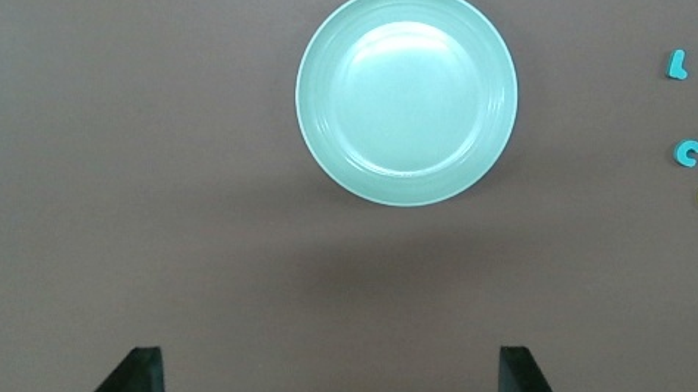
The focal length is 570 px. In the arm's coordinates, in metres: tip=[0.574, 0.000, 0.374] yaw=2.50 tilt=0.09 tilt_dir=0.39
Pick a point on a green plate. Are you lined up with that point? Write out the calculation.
Green plate: pixel (404, 82)
Where the gripper would land: (376, 144)
Error right in the image ≈ 0.027 m
Error up in the image ≈ 0.056 m
Image right, in the arm's axes = (cos(yaw), sin(yaw)) = (cos(2.50), sin(2.50)) = (-0.801, 0.598)
Image up, in the arm's axes = (-sin(yaw), cos(yaw)) = (-0.598, -0.801)
Move = error right · image right + error up · image up = 0.027 · (-0.801, 0.598) + 0.056 · (-0.598, -0.801) = (-0.055, -0.029) m
Goal = tip + move = (0.574, 0.000) + (-0.055, -0.029) = (0.519, -0.029) m
Length of the move = √((-0.055)² + (-0.029)²) = 0.062 m
Lined up (within 0.02 m)? 0.062 ≥ 0.02, so no
